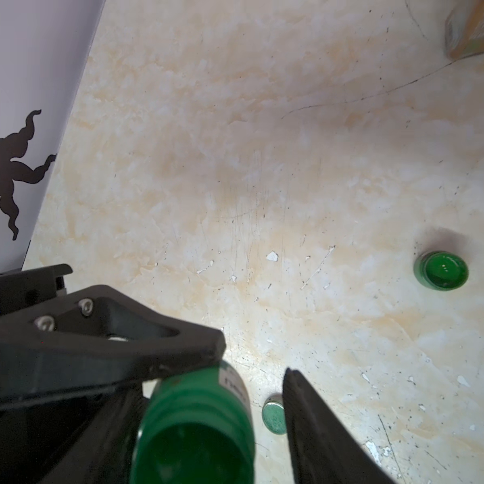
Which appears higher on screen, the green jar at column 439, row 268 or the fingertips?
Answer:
The green jar at column 439, row 268.
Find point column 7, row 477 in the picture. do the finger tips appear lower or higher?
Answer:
Higher.
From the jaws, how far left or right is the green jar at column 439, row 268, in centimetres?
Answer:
Right 19.9 cm.
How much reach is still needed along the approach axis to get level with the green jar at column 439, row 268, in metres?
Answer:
0.139 m.
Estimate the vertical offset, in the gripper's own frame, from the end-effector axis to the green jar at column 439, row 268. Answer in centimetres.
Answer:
Down 4.4 cm.
